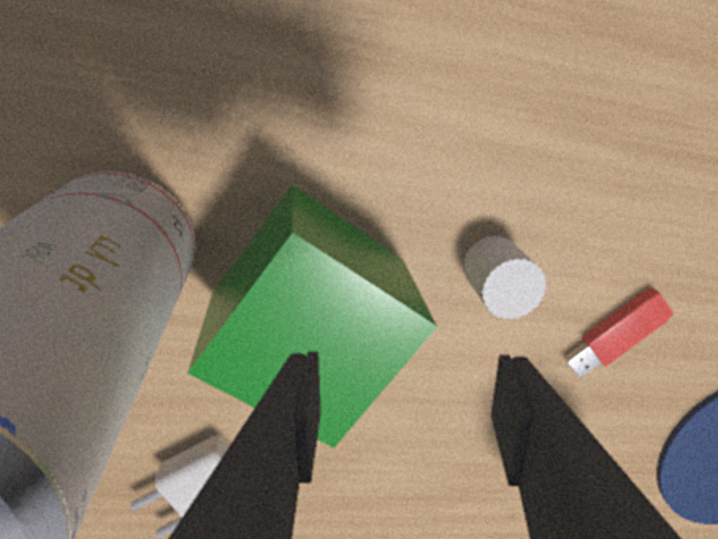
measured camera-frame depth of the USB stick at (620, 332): 24.1 centimetres.
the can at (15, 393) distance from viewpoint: 9.0 centimetres.
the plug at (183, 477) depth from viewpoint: 23.4 centimetres.
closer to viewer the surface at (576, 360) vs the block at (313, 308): The block at (313, 308).
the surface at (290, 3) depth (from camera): 18.0 centimetres.
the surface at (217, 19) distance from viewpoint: 18.0 centimetres.
